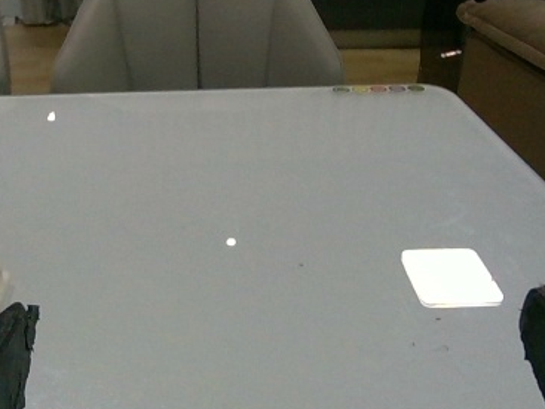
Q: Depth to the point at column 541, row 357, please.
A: around 10.1 centimetres
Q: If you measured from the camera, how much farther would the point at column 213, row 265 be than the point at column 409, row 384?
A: around 9.8 centimetres
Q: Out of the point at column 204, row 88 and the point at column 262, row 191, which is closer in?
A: the point at column 262, row 191
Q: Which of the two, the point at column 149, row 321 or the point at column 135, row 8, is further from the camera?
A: the point at column 135, row 8
